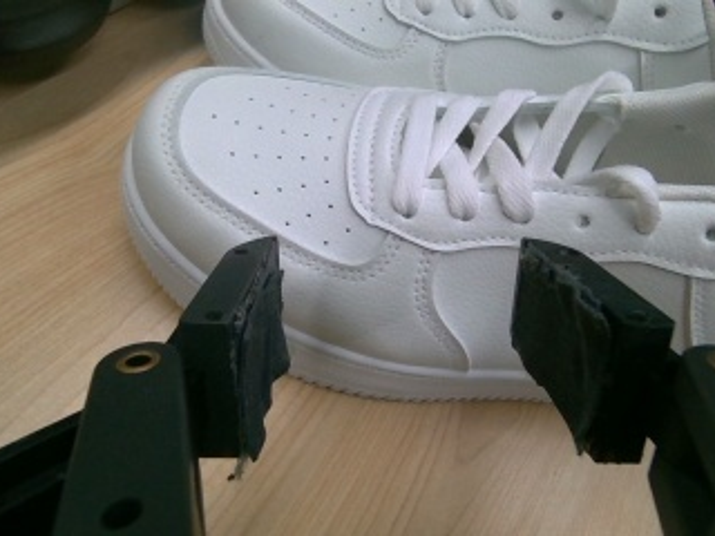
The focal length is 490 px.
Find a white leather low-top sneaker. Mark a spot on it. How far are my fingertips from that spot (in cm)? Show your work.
Where the fingertips would meet: at (394, 276), depth ≈ 11.2 cm
White leather low-top sneaker: at (401, 182), depth ≈ 14.1 cm
Ahead = object depth − fingertip depth = 14.1 − 11.2 = 2.9 cm
Right of the fingertips ≈ 0.5 cm
Down from the fingertips ≈ -2.7 cm
Total distance = √(ahead² + right² + down²) = √(2.9² + 0.5² + (-2.7)²) = 4.0 cm
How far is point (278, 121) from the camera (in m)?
0.153
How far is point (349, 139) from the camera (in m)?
0.149
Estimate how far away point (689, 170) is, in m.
0.154
